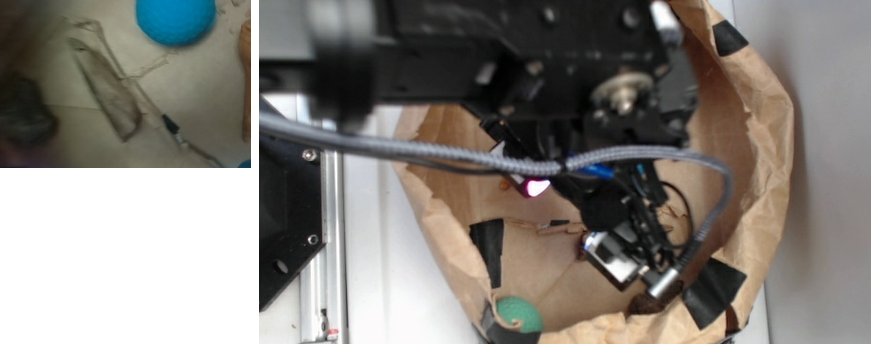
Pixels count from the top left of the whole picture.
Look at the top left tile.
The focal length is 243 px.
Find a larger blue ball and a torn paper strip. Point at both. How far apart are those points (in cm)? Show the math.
Larger blue ball: at (176, 4), depth ≈ 11.2 cm
Torn paper strip: at (105, 87), depth ≈ 13.0 cm
Offset across the image ≈ 5.2 cm
Depth offset = 13.0 − 11.2 = 1.8 cm
Straight-line distance = √(offset across the image² + depth offset²) = √(5.2² + 1.8²) = 5.5 cm
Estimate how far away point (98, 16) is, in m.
0.144
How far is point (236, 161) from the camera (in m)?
0.145
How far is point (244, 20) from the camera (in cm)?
13.2
